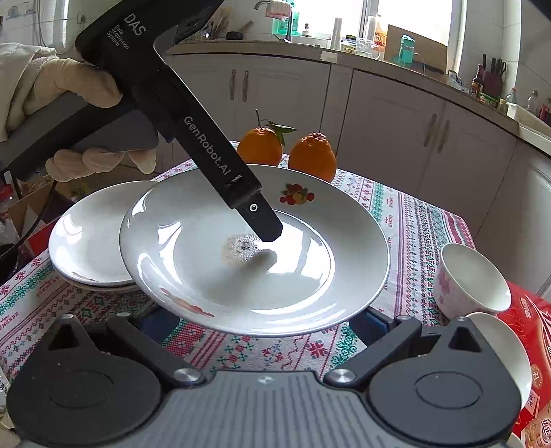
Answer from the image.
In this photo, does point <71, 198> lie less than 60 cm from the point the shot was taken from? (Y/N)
N

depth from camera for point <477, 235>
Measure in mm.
It's 959 mm away.

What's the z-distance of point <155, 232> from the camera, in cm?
15 cm or so.

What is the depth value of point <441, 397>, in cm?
Point <441, 397> sits about 4 cm away.

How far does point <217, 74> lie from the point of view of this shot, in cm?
Close to 101 cm.

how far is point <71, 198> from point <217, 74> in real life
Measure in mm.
Looks like 880 mm.

